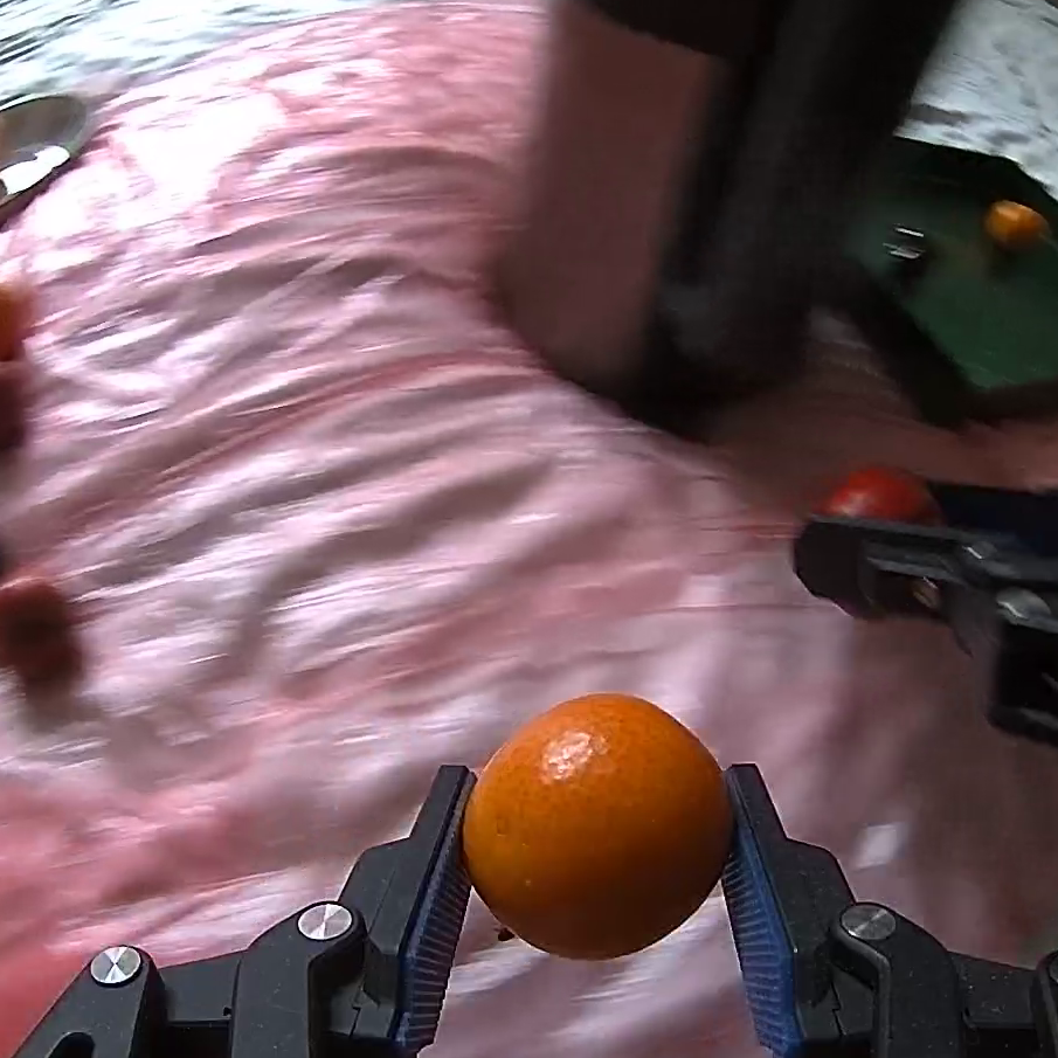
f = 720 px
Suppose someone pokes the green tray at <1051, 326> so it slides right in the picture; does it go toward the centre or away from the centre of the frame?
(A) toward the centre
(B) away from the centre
B
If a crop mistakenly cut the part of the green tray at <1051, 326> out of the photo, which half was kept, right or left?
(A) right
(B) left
B
